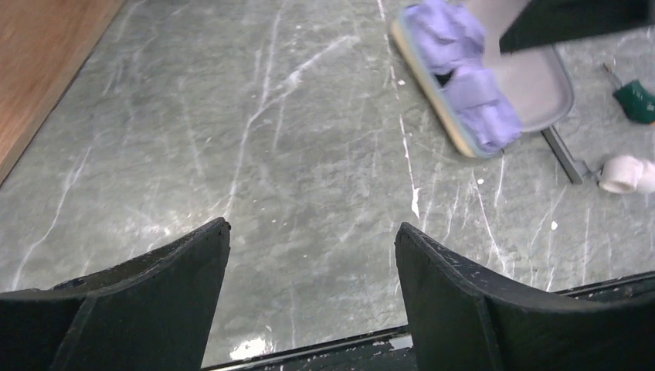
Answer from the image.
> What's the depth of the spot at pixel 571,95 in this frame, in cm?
about 39.6 centimeters
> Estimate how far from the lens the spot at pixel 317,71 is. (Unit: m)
about 0.354 meters
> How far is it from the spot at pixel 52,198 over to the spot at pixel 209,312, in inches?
about 9.8 inches
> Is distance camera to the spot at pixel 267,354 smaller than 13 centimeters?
nope
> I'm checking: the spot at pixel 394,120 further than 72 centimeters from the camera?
nope
